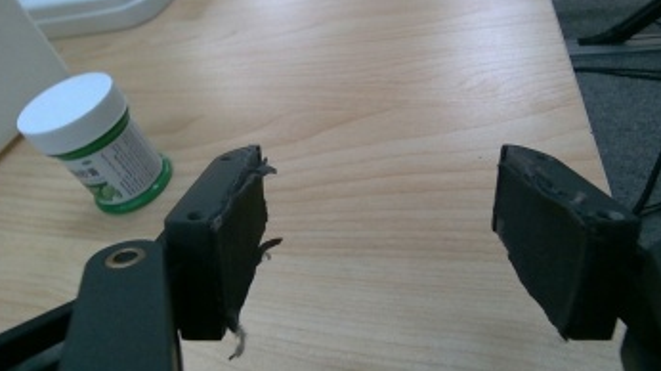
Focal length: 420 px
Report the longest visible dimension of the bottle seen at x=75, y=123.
66 millimetres
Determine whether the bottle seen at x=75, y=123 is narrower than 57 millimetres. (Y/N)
Y
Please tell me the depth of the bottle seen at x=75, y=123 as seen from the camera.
164 millimetres
